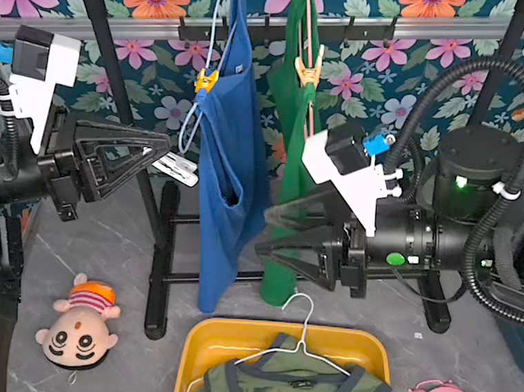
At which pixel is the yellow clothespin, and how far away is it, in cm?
(205, 81), 58.8 cm
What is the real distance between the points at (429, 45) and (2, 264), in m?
0.887
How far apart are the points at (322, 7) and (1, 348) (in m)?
0.790
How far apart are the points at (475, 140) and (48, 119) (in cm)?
35.4
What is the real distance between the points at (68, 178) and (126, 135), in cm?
6.3
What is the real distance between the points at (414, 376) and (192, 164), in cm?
64.7
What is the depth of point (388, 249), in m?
0.431
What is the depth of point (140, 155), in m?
0.464
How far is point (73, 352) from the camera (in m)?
0.878
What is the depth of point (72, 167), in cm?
41.3
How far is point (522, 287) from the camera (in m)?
0.377
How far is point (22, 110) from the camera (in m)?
0.417
